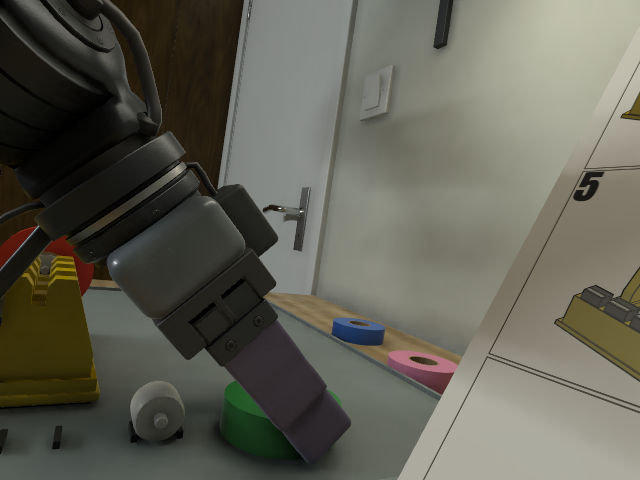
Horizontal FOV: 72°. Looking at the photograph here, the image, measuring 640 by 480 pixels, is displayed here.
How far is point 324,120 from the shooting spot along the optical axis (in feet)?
3.284

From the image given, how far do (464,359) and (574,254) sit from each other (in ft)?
0.181

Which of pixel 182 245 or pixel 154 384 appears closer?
pixel 182 245

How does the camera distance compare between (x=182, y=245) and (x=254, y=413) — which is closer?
(x=182, y=245)

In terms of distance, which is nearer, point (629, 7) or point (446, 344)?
point (629, 7)

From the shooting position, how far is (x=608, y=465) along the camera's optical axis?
0.116m

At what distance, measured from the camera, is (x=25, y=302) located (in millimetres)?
233

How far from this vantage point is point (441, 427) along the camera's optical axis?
0.507 ft

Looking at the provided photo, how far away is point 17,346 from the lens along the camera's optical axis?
23.3 cm

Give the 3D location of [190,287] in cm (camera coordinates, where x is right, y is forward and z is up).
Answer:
(-5.1, 17.5, -1.9)

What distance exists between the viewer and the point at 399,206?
2.349 feet

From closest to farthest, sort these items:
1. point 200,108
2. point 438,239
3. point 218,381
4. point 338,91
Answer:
point 218,381 → point 438,239 → point 338,91 → point 200,108

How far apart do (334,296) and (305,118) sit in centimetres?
47.7

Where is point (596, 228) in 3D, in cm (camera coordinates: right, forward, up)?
(10.1, 16.1, 0.4)

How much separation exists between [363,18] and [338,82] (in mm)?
132

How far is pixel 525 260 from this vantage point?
0.174 meters

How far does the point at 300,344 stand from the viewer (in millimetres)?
455

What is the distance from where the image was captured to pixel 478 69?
60.0 cm

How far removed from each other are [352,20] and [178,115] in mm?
977

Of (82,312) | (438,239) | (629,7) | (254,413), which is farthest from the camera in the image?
(438,239)

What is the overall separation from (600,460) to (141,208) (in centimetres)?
17.4

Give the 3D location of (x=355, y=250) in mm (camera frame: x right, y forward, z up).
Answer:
(65, 816, -19)
